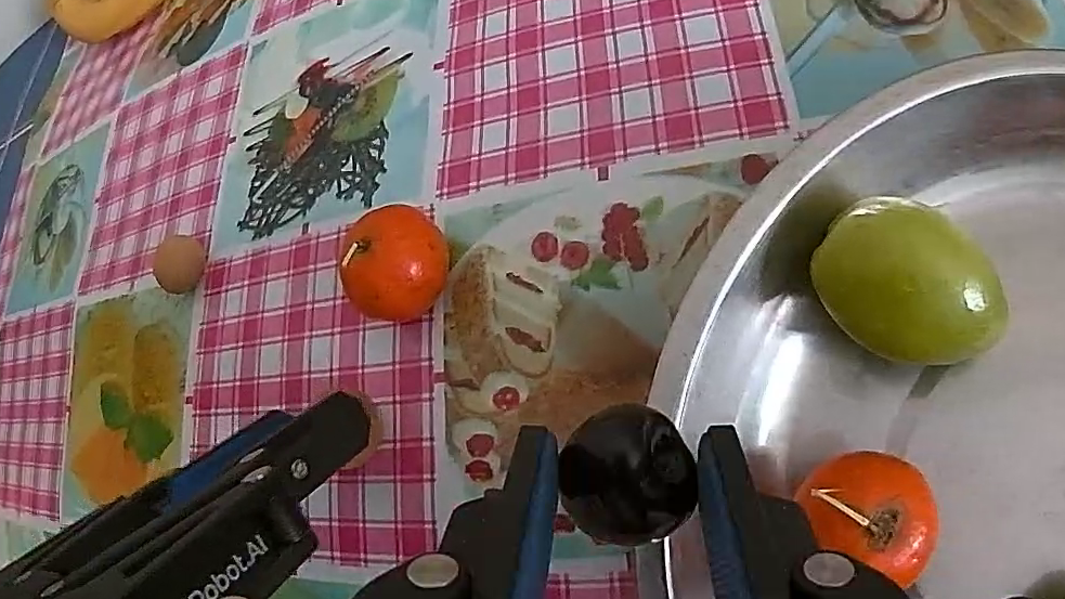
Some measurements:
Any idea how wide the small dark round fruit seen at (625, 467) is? Approximately 2.5 centimetres
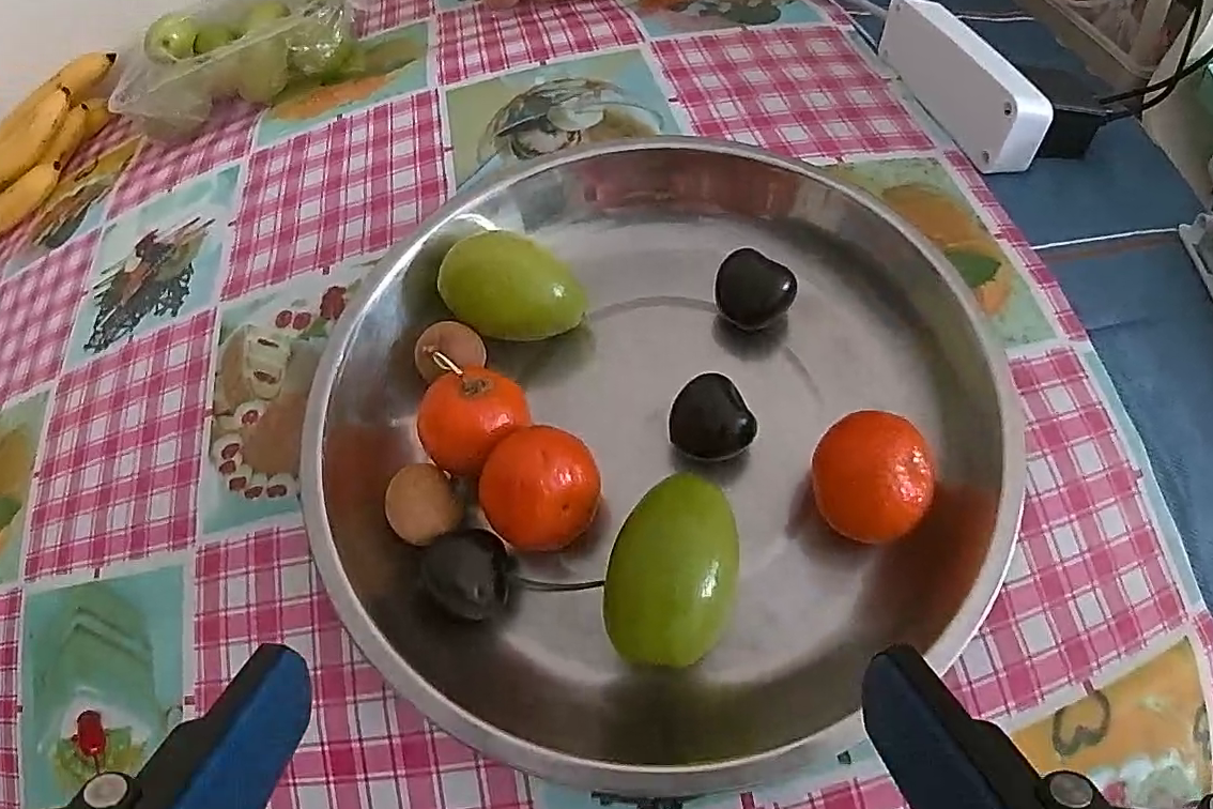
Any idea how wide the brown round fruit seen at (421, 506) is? Approximately 2.4 centimetres
